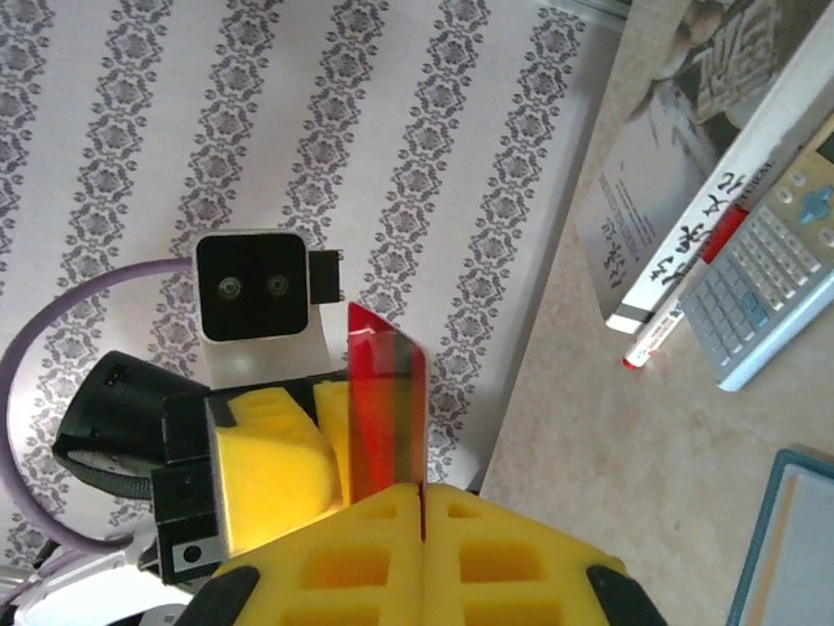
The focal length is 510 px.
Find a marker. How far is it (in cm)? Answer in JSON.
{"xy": [667, 318], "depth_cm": 37.3}
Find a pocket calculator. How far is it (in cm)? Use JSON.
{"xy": [769, 283], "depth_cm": 28.0}
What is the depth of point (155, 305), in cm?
69.6
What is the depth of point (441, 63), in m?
0.702
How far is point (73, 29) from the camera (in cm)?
65.1
